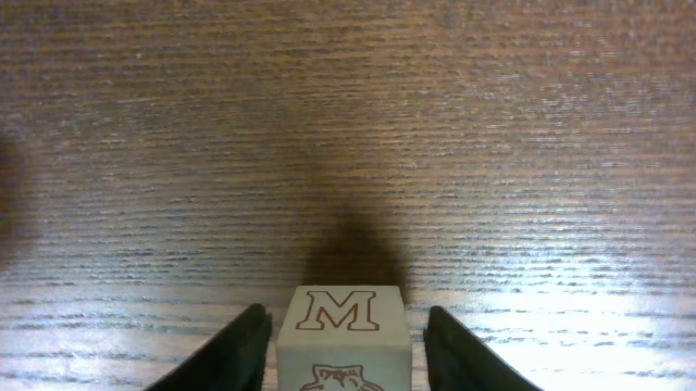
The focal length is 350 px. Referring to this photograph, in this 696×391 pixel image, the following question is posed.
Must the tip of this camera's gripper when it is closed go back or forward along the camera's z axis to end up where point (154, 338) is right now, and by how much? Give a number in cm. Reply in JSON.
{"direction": "forward", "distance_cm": 1.8}

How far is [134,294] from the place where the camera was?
0.110 meters

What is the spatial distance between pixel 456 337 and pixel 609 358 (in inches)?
2.84

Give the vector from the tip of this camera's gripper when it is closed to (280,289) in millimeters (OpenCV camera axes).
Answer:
(-20, -6, 13)

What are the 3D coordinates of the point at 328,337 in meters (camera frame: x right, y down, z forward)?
(-0.003, 0.031, 0.077)

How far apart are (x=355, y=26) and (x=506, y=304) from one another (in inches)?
3.61

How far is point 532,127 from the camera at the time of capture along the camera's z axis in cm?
9.7

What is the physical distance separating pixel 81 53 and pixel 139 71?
0.055 feet

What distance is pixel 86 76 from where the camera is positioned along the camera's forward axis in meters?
0.097

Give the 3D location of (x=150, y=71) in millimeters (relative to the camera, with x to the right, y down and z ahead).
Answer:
(-54, -34, 97)

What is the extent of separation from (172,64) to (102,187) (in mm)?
42

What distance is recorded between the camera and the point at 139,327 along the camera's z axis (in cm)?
11.2

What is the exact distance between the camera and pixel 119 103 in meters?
0.099

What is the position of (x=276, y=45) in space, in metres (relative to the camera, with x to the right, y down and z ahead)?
(-0.018, -0.040, 0.095)

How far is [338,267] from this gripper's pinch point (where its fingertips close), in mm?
17

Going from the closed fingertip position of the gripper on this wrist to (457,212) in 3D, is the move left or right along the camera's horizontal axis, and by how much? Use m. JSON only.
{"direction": "right", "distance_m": 0.033}

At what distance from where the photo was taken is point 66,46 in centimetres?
9.6

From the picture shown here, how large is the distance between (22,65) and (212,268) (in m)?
0.077

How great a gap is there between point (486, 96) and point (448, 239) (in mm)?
42

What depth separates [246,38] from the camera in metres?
0.094

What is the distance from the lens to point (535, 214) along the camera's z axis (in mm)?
101

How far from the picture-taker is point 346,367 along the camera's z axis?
74mm
